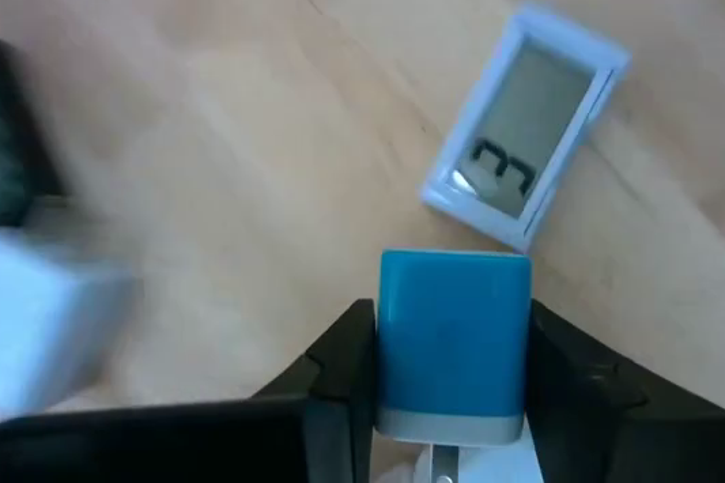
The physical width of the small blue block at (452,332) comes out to 3 cm.
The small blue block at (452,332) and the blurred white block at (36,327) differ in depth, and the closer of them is the small blue block.
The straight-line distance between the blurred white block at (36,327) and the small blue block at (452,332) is 12 cm.
